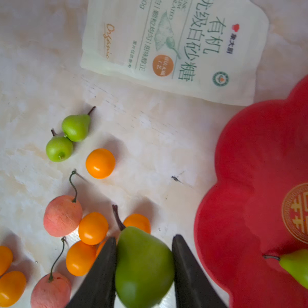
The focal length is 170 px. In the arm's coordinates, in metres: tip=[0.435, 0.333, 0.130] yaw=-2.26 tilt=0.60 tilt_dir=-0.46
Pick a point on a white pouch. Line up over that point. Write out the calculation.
White pouch: pixel (174, 45)
Where the gripper would land: (143, 245)
Error right in the picture ≈ 0.023 m
Error up in the picture ≈ 0.176 m
Picture right, in the arm's axes = (cos(yaw), sin(yaw)) = (cos(-2.26), sin(-2.26)) = (-0.636, -0.772)
Picture up, in the arm's axes = (-sin(yaw), cos(yaw)) = (0.772, -0.636)
Move = error right · picture right + error up · picture up = 0.023 · (-0.636, -0.772) + 0.176 · (0.772, -0.636) = (0.121, -0.130) m
Target = tip + move = (0.435, 0.333) + (0.121, -0.130) = (0.556, 0.203) m
Length of the move = √(0.121² + (-0.130)²) = 0.178 m
Already lined up (within 0.02 m)? 0.178 ≥ 0.02, so no
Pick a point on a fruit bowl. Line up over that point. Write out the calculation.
Fruit bowl: pixel (305, 133)
Where the gripper would land: (143, 245)
Error right in the picture ≈ 0.155 m
Error up in the picture ≈ 0.072 m
Picture right, in the arm's axes = (cos(yaw), sin(yaw)) = (cos(-2.26), sin(-2.26)) = (-0.636, -0.772)
Picture up, in the arm's axes = (-sin(yaw), cos(yaw)) = (0.772, -0.636)
Move = error right · picture right + error up · picture up = 0.155 · (-0.636, -0.772) + 0.072 · (0.772, -0.636) = (-0.043, -0.165) m
Target = tip + move = (0.435, 0.333) + (-0.043, -0.165) = (0.392, 0.168) m
Length of the move = √((-0.043)² + (-0.165)²) = 0.171 m
Already lined up (within 0.02 m)? 0.171 ≥ 0.02, so no
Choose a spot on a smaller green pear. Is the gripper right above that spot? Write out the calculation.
Smaller green pear: pixel (305, 269)
Where the gripper would land: (143, 245)
Error right in the picture ≈ 0.137 m
Error up in the picture ≈ -0.047 m
Picture right, in the arm's axes = (cos(yaw), sin(yaw)) = (cos(-2.26), sin(-2.26)) = (-0.636, -0.772)
Picture up, in the arm's axes = (-sin(yaw), cos(yaw)) = (0.772, -0.636)
Move = error right · picture right + error up · picture up = 0.137 · (-0.636, -0.772) + (-0.047) · (0.772, -0.636) = (-0.123, -0.076) m
Target = tip + move = (0.435, 0.333) + (-0.123, -0.076) = (0.312, 0.257) m
Length of the move = √((-0.123)² + (-0.076)²) = 0.145 m
Lined up (within 0.02 m)? 0.145 ≥ 0.02, so no
